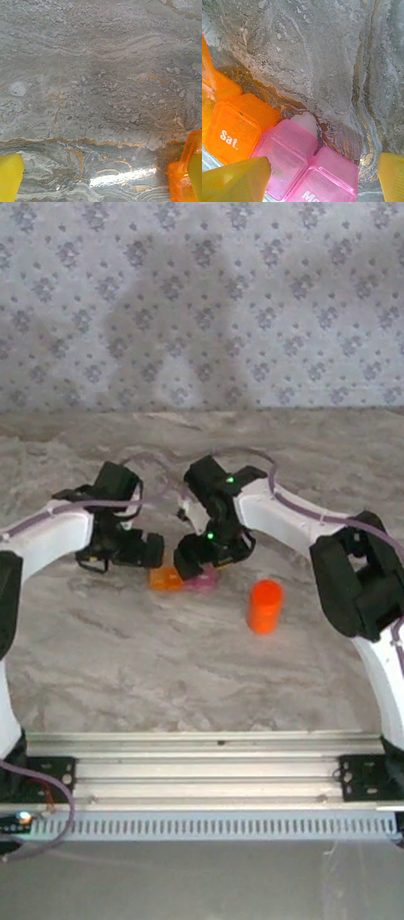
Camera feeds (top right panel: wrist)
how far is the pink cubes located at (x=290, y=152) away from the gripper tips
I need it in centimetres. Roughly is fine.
2 centimetres
